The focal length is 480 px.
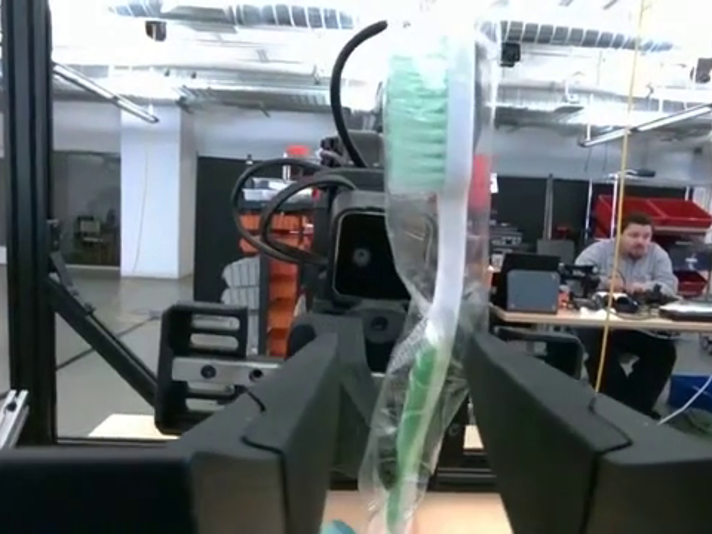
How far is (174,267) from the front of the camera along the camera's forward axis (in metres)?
4.61

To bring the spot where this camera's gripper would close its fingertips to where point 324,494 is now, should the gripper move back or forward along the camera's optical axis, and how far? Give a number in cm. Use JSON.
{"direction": "back", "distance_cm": 2.3}

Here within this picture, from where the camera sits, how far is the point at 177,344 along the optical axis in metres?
0.20

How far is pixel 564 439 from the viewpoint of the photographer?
6.6 centimetres

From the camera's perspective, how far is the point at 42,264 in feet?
1.69

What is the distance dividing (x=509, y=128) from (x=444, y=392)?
191.35 inches

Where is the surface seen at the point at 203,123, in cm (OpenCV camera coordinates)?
(-145.9, -137.1, 459.1)

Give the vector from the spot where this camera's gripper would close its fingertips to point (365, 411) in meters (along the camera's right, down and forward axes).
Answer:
(-0.008, 0.027, 0.042)

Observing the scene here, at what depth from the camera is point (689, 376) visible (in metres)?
2.76

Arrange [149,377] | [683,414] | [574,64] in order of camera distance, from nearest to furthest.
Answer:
[149,377] < [683,414] < [574,64]

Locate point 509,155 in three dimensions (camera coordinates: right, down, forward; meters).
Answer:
(1.476, -1.076, 4.606)

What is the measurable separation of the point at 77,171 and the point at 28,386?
15.350 feet

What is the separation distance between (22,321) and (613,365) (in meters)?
2.85

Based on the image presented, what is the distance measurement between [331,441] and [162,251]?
15.982 ft

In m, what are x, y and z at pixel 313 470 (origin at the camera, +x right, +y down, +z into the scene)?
(-0.007, 0.032, 0.076)

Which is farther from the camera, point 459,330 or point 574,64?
point 574,64

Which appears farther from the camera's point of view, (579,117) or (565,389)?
(579,117)

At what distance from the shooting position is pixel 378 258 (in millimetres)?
223

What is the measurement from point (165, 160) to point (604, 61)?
4027mm

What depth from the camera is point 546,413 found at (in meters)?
0.07

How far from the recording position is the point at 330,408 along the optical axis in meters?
0.09

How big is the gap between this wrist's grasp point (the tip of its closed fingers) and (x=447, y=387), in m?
0.01

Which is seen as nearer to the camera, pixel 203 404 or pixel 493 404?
pixel 493 404

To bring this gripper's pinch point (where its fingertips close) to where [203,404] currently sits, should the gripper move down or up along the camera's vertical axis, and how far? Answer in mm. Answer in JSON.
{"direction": "down", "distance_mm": 42}

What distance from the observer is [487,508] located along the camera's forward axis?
52.8 centimetres

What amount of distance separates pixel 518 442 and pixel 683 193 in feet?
17.78

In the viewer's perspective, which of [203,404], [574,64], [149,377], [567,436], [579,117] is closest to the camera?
[567,436]
